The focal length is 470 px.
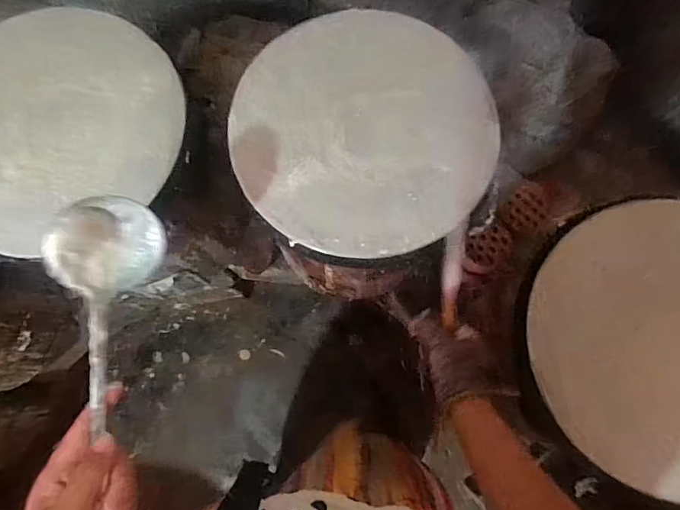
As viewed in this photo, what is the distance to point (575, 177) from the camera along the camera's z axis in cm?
154.5

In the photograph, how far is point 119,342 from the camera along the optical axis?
1.450 m

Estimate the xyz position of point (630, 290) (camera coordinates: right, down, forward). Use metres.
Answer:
(0.397, 0.049, 0.647)

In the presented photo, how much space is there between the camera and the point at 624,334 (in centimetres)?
64.5

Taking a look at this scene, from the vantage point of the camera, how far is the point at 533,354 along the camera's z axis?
2.067ft

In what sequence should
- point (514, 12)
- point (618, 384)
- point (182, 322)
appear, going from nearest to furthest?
point (618, 384)
point (514, 12)
point (182, 322)

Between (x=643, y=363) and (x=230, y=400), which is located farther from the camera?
(x=230, y=400)

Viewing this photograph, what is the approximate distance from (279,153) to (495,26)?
104.9 centimetres

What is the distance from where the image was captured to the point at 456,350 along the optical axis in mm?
561

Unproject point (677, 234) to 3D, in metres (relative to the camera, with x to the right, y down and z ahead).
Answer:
(0.453, -0.026, 0.638)

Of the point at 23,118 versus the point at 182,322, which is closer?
the point at 23,118

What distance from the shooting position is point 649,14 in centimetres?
139.5

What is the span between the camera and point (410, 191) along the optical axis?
664mm

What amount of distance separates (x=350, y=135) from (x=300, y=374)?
101.5 cm

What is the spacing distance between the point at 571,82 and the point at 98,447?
1471 mm

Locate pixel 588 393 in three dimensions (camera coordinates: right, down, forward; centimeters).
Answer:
(33.0, 18.5, 62.7)

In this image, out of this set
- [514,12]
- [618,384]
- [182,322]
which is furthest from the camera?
[182,322]

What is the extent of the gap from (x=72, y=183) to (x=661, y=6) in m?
1.585

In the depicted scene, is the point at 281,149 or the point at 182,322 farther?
the point at 182,322

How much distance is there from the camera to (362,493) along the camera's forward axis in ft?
1.592

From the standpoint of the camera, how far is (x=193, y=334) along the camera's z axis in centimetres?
152.1

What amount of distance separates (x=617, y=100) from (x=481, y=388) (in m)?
1.271

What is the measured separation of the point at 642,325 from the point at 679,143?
1215 millimetres
